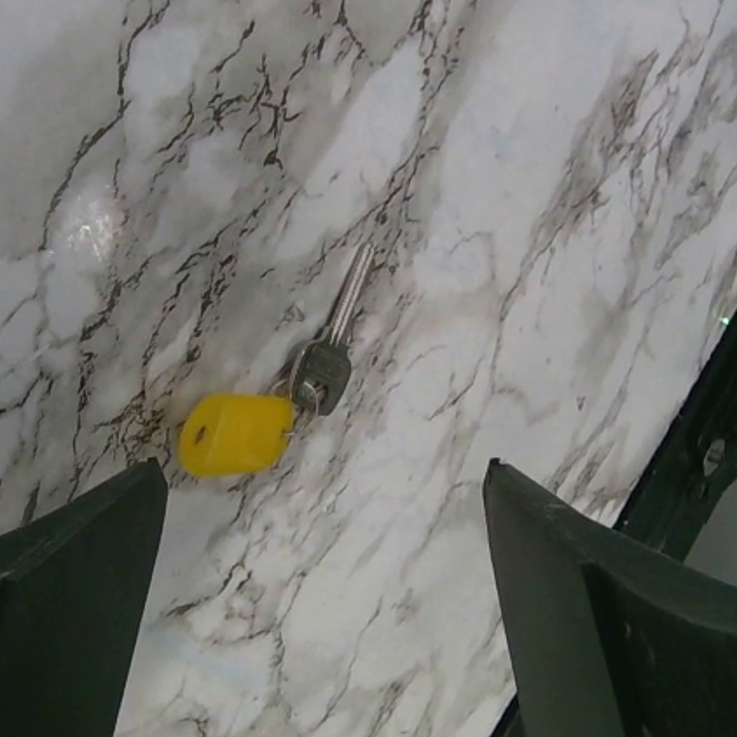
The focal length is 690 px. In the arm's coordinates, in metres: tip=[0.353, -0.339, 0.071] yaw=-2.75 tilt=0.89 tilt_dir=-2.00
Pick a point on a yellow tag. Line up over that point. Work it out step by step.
Yellow tag: pixel (234, 435)
Spot straight below the gripper: (231, 436)
Offset right in the picture ≈ 0.001 m
Offset up in the picture ≈ 0.000 m
Picture right, in the arm's axes = (cos(yaw), sin(yaw)) = (cos(-2.75), sin(-2.75)) = (-0.924, -0.382)
Picture up, in the arm's axes = (-sin(yaw), cos(yaw)) = (0.382, -0.924)
Move = offset right × picture right + offset up × picture up = 0.001 × (-0.924, -0.382) + 0.000 × (0.382, -0.924) = (-0.001, 0.000) m
New position = tip + move = (0.353, -0.339) + (-0.001, 0.000) = (0.352, -0.339) m
Distance to move = √((-0.001)² + 0.000²) = 0.001 m
Lined up to begin with (within 0.02 m)? 0.001 < 0.02, so yes
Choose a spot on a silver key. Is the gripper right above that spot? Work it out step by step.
Silver key: pixel (334, 343)
Spot straight below the gripper: (231, 436)
Offset right in the picture ≈ 0.044 m
Offset up in the picture ≈ 0.015 m
Picture right, in the arm's axes = (cos(yaw), sin(yaw)) = (cos(-2.75), sin(-2.75)) = (-0.924, -0.382)
Picture up, in the arm's axes = (-sin(yaw), cos(yaw)) = (0.382, -0.924)
Move = offset right × picture right + offset up × picture up = 0.044 × (-0.924, -0.382) + 0.015 × (0.382, -0.924) = (-0.035, -0.031) m
New position = tip + move = (0.353, -0.339) + (-0.035, -0.031) = (0.318, -0.370) m
Distance to move = √((-0.035)² + (-0.031)²) = 0.047 m
Lined up (within 0.02 m)? 0.047 ≥ 0.02, so no
